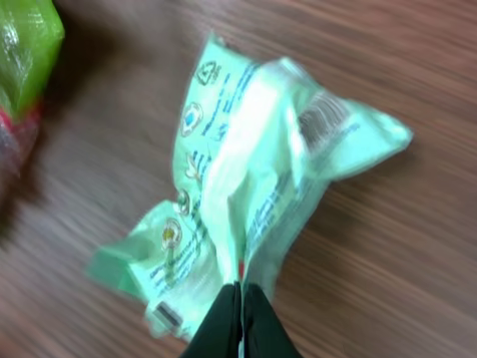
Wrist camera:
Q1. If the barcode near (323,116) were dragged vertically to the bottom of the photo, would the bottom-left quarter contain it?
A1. No.

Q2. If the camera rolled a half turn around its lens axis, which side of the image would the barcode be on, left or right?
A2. Left.

